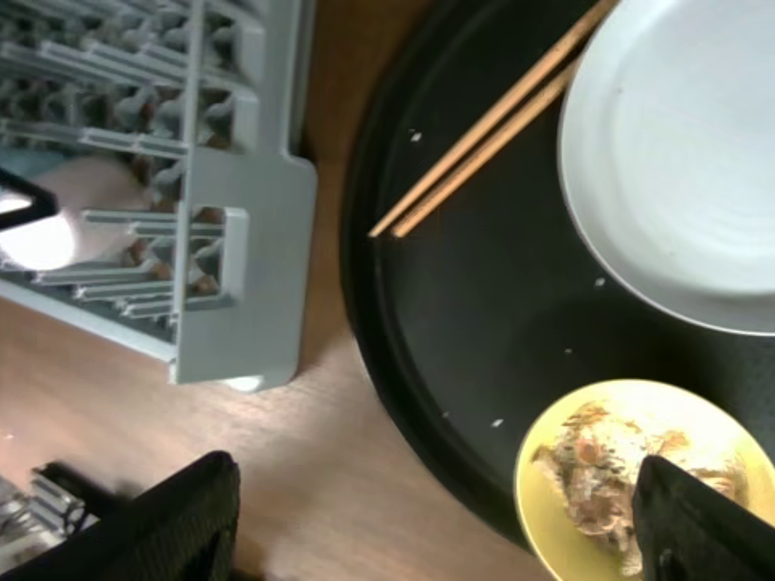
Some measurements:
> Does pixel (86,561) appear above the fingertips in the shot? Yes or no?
no
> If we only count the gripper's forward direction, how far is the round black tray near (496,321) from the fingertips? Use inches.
8.3 in
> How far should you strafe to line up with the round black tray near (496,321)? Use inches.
1.5 in right
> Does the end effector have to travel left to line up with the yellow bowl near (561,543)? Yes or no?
no
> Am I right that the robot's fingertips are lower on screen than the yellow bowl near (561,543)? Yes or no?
no
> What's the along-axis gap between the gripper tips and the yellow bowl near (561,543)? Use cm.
11.5 cm
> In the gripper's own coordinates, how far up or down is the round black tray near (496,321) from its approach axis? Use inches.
3.1 in down
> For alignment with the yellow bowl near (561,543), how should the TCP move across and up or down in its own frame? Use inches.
2.5 in right, 6.1 in down
